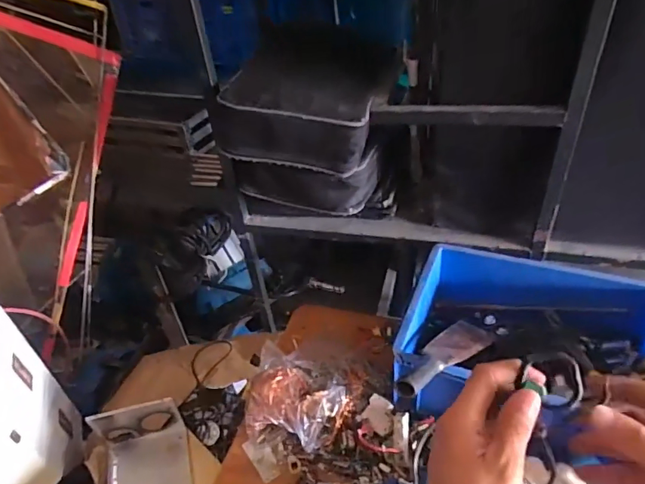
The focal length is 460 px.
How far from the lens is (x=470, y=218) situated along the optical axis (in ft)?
3.69

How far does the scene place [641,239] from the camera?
3.710 ft

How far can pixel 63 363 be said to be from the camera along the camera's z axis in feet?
4.82

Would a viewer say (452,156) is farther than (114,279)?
No

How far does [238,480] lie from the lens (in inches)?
34.44

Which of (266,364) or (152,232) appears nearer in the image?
(266,364)

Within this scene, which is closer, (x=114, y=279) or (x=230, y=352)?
(x=230, y=352)

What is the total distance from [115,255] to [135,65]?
1102 millimetres

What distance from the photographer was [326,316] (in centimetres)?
120.1

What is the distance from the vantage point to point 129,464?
3.909ft

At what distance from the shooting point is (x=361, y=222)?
117.5cm

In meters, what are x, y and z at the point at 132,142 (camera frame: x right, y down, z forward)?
(-0.754, -0.394, 1.819)

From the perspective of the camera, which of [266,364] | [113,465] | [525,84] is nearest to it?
[525,84]

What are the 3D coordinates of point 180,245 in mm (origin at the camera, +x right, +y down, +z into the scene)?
(-539, 15, 1722)

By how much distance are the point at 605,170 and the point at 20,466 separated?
4.982ft

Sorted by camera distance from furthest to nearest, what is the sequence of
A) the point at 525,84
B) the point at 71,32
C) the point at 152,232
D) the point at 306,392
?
the point at 152,232 → the point at 71,32 → the point at 306,392 → the point at 525,84

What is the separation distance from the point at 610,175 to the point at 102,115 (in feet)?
4.51

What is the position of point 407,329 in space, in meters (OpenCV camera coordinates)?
(0.165, 0.174, 0.916)

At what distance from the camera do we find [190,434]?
1.27 metres

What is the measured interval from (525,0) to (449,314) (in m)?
0.69

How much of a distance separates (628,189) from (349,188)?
2.097 ft

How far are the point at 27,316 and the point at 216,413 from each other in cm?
67.1

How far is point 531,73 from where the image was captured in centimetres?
86.6
